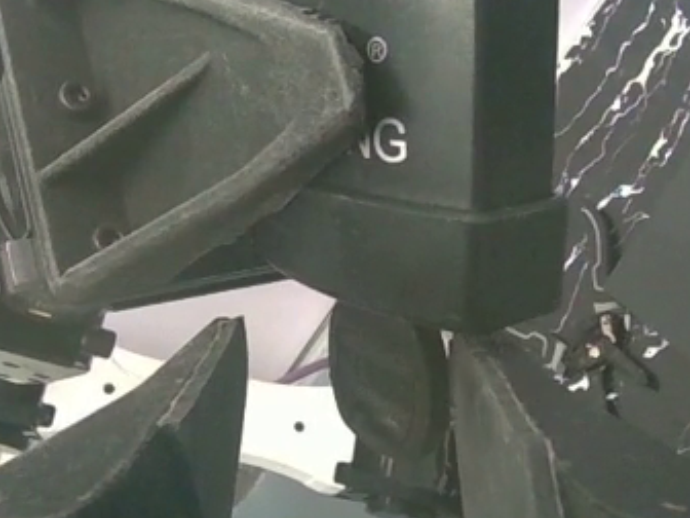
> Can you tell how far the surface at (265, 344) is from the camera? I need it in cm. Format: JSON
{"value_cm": 93.9}
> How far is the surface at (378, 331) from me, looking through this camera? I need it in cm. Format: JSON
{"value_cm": 14.4}
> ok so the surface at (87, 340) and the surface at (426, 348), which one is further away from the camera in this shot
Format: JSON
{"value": "surface at (87, 340)"}
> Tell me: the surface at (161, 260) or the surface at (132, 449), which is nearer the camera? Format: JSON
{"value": "surface at (132, 449)"}
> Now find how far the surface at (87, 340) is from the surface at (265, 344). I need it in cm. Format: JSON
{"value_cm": 62.5}
